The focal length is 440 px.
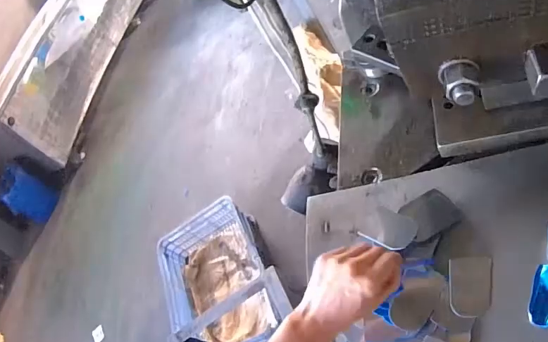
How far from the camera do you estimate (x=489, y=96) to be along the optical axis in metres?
0.473

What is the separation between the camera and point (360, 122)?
2.056 feet

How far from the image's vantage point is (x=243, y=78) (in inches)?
90.91

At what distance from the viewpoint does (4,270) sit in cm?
262.9

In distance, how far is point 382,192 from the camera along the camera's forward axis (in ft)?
1.812

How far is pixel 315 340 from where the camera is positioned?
0.374 metres

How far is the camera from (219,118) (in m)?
2.215

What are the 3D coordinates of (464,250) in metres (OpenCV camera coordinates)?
(0.212, 0.091, 0.452)

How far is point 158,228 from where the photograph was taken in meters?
2.092

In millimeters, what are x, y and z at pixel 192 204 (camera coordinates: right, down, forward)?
(-380, 151, 1993)

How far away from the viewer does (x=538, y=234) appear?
1.372 feet
